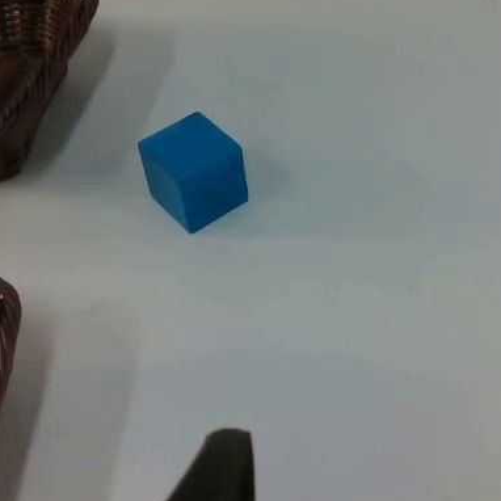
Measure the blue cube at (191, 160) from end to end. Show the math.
Real size ≈ 6.7 cm
Endpoints: (172, 124), (220, 216)
Apparent size = √((220 − 172)² + (216 − 124)²) = 104 px
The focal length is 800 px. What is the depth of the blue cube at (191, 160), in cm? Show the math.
Distance = focal length × real size / apparent size = 800 × 6.7 / 104 = 51.5 cm
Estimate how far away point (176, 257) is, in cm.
51.4
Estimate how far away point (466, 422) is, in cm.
42.6
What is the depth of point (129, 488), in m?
0.413
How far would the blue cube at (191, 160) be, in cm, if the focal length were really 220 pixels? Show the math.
Distance = focal length × real size / apparent size = 220 × 6.7 / 104 = 14.2 cm
